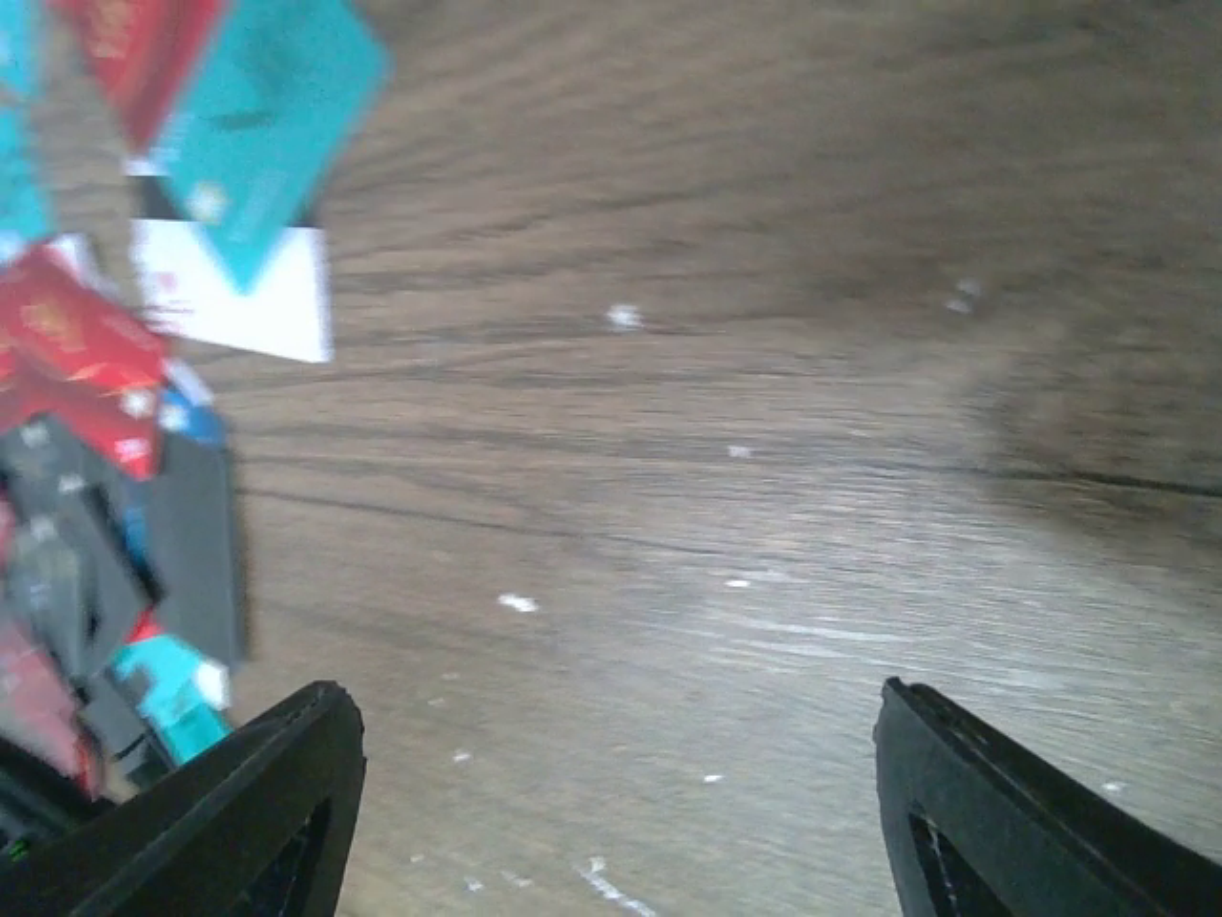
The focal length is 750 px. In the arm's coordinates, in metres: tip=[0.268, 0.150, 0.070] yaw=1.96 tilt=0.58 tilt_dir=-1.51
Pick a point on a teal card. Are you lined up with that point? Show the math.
Teal card: at (287, 81)
Where the gripper would land: (783, 568)
Offset right in the image ~ -0.130 m
Offset up in the image ~ 0.101 m
Image right, in the arm's axes = (cos(yaw), sin(yaw)) = (cos(1.96), sin(1.96)) = (-0.379, 0.925)
Image up, in the arm's axes = (-sin(yaw), cos(yaw)) = (-0.925, -0.379)
Move = offset right * image right + offset up * image up = -0.130 * (-0.379, 0.925) + 0.101 * (-0.925, -0.379) = (-0.044, -0.159) m
New position = tip + move = (0.268, 0.150) + (-0.044, -0.159) = (0.224, -0.009) m
Distance to move = sqrt((-0.044)**2 + (-0.159)**2) = 0.165 m
Lined up (within 0.02 m)? 0.165 >= 0.02, so no
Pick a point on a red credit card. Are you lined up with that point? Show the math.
Red credit card: at (142, 46)
Where the gripper would land: (783, 568)
Offset right in the image ~ -0.191 m
Offset up in the image ~ 0.117 m
Image right, in the arm's axes = (cos(yaw), sin(yaw)) = (cos(1.96), sin(1.96)) = (-0.379, 0.925)
Image up, in the arm's axes = (-sin(yaw), cos(yaw)) = (-0.925, -0.379)
Move = offset right * image right + offset up * image up = -0.191 * (-0.379, 0.925) + 0.117 * (-0.925, -0.379) = (-0.036, -0.221) m
New position = tip + move = (0.268, 0.150) + (-0.036, -0.221) = (0.232, -0.071) m
Distance to move = sqrt((-0.036)**2 + (-0.221)**2) = 0.224 m
Lined up (within 0.02 m)? 0.224 >= 0.02, so no
